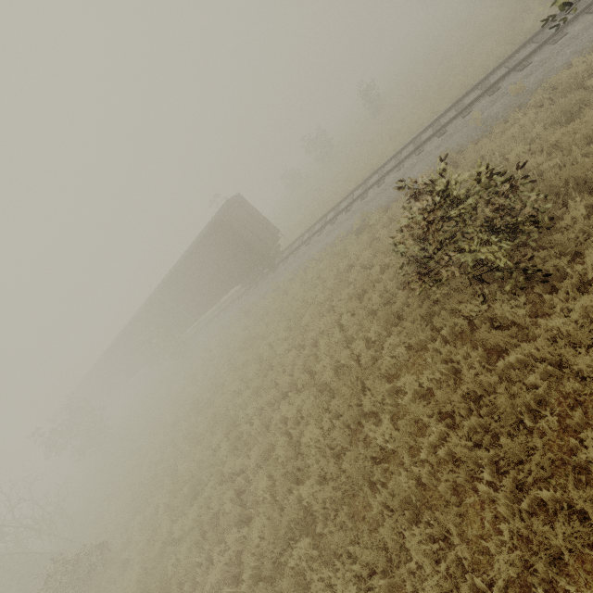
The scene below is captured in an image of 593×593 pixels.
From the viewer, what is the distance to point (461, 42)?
69.4 ft

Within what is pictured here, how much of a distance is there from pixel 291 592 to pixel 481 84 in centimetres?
1786

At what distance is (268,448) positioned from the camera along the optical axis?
873cm

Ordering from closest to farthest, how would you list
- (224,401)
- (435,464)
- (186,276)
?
(435,464) → (224,401) → (186,276)

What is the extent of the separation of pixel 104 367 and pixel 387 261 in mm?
33409

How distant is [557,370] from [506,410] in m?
0.99

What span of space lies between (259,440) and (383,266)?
7.03 metres

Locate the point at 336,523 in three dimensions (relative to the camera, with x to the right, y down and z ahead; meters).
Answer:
(0.76, 4.29, 5.59)

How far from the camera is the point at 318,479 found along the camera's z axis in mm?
6734

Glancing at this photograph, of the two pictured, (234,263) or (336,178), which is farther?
(336,178)

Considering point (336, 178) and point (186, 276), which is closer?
point (186, 276)

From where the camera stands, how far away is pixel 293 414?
878 centimetres

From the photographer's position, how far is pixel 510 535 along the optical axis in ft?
12.9

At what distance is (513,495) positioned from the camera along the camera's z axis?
413 centimetres

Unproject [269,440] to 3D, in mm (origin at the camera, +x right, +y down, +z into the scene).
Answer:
(-790, 4165, 8570)

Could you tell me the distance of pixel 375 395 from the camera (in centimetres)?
655

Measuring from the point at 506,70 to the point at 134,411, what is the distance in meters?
32.6

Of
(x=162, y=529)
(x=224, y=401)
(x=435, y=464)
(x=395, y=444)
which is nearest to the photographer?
(x=435, y=464)

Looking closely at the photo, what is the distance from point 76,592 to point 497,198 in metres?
18.7

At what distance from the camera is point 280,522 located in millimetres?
6641

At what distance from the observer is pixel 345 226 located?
593 inches

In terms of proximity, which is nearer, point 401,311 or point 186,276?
point 401,311

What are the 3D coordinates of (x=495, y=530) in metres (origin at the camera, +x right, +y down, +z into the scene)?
(2.75, 3.24, 4.11)
